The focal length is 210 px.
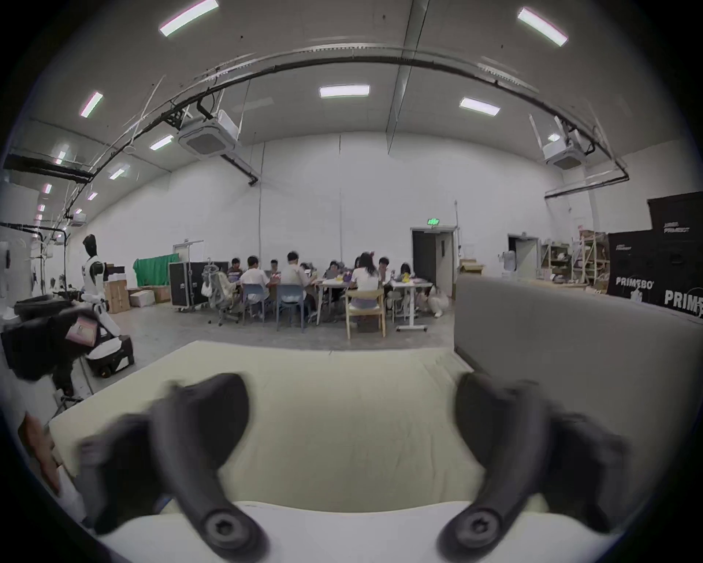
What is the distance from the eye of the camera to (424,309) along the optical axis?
4.388 m

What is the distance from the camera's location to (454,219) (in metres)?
5.859

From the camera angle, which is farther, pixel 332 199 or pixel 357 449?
pixel 332 199

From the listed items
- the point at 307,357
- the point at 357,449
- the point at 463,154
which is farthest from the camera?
the point at 463,154

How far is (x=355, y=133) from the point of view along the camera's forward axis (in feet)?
18.595

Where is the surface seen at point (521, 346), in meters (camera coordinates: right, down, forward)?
(0.643, 0.245, 0.592)

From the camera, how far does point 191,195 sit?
5.901 metres

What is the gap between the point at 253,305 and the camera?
400.9cm

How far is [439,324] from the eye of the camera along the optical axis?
3440 millimetres

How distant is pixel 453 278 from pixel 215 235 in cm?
801.7

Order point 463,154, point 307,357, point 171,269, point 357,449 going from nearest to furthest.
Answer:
point 357,449
point 307,357
point 171,269
point 463,154

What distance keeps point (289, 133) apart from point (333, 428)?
7466mm

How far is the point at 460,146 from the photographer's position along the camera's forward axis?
18.347ft

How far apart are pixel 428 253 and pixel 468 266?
165.5cm

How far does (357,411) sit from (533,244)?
8.936 metres

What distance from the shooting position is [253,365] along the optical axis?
1.081 meters

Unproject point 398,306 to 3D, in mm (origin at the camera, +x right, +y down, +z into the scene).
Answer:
(981, 509, 4242)

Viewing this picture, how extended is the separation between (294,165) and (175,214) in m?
5.160

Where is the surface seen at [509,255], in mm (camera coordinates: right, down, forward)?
(3479, -580, 3712)

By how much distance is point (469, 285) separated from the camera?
3.458 ft

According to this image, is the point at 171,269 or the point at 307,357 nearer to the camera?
the point at 307,357

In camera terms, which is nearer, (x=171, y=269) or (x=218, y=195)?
(x=171, y=269)

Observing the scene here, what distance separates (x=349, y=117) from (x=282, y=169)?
2637 millimetres
